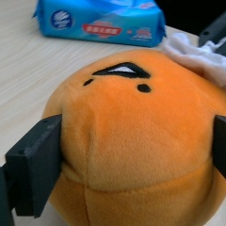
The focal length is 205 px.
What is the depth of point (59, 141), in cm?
8.3
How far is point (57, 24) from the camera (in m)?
0.303
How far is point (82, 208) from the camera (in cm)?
7.9
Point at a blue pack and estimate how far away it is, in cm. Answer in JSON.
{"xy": [103, 21], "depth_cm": 30.7}
